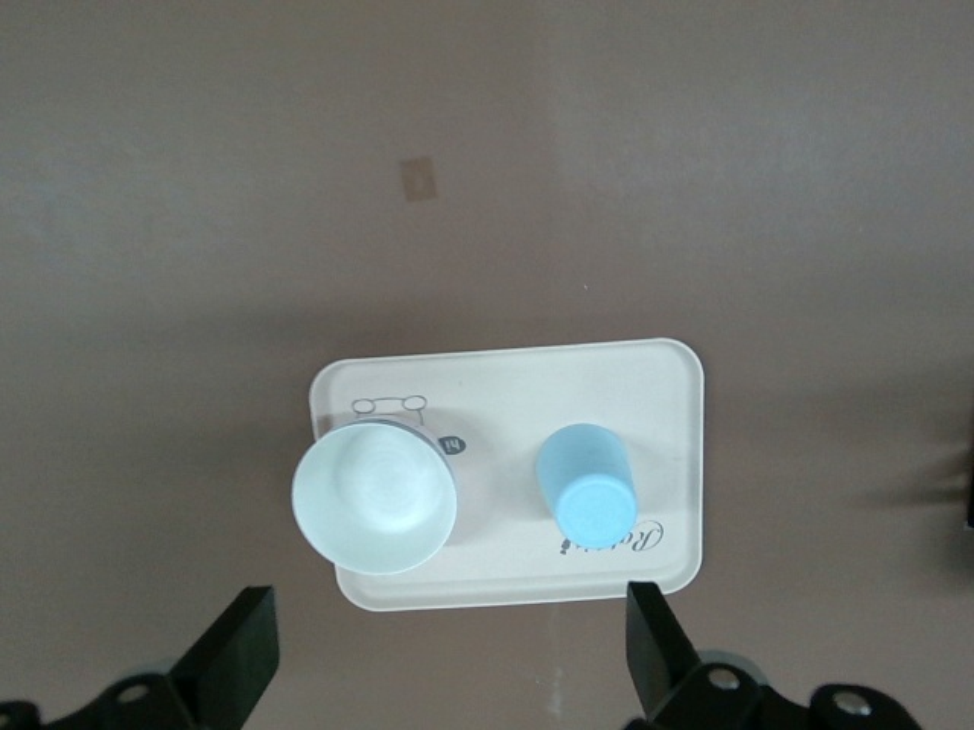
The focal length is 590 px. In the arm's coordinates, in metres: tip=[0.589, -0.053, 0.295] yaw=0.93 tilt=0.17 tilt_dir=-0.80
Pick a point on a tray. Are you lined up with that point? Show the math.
Tray: at (502, 382)
Where the gripper would land: (488, 354)
Error right in the picture ≈ 0.011 m
Error up in the picture ≈ -0.023 m
Picture right, in the arm's axes = (cos(yaw), sin(yaw)) = (cos(0.93), sin(0.93)) = (0.598, 0.802)
Picture up, in the arm's axes = (-sin(yaw), cos(yaw)) = (-0.802, 0.598)
Move = error right × picture right + error up × picture up = 0.011 × (0.598, 0.802) + (-0.023) × (-0.802, 0.598) = (0.025, -0.005) m
Target = tip + move = (0.589, -0.053) + (0.025, -0.005) = (0.614, -0.058) m
Length of the move = √(0.025² + (-0.005)²) = 0.025 m
Lined up (within 0.02 m)? 0.025 ≥ 0.02, so no
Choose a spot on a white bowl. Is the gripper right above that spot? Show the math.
White bowl: at (376, 498)
Where the gripper would land: (488, 354)
Error right in the picture ≈ -0.091 m
Error up in the picture ≈ -0.113 m
Picture right, in the arm's axes = (cos(yaw), sin(yaw)) = (cos(0.93), sin(0.93)) = (0.598, 0.802)
Picture up, in the arm's axes = (-sin(yaw), cos(yaw)) = (-0.802, 0.598)
Move = error right × picture right + error up × picture up = -0.091 × (0.598, 0.802) + (-0.113) × (-0.802, 0.598) = (0.036, -0.141) m
Target = tip + move = (0.589, -0.053) + (0.036, -0.141) = (0.625, -0.194) m
Length of the move = √(0.036² + (-0.141)²) = 0.146 m
Lined up (within 0.02 m)? 0.146 ≥ 0.02, so no
